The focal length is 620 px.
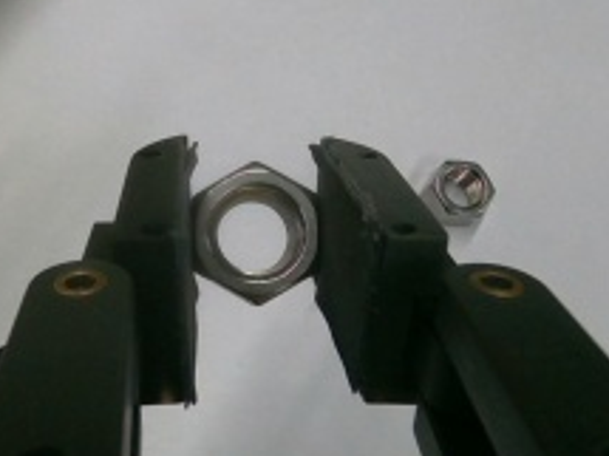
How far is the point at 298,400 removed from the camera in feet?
0.662

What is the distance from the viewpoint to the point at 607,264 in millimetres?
239

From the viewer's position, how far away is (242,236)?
0.701 ft

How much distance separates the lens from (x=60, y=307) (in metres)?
0.072

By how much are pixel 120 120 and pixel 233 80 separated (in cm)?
4.6

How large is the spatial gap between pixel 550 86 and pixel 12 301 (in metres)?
0.218

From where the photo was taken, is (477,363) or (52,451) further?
(477,363)

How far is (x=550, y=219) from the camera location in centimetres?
24.0

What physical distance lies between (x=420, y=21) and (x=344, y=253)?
0.186m

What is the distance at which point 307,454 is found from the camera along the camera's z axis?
0.197 m

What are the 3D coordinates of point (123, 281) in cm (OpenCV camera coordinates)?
(-2.4, 0.7, 7.8)

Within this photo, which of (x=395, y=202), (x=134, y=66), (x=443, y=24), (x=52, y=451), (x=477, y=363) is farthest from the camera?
(x=443, y=24)

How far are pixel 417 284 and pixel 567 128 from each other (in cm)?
19.1

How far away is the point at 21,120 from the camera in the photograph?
21.3cm

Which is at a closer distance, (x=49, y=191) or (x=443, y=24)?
(x=49, y=191)

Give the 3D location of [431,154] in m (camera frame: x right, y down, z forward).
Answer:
(0.046, -0.027, 0.239)

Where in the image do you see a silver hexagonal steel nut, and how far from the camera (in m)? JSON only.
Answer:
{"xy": [256, 233], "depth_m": 0.215}

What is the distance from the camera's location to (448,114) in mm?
246
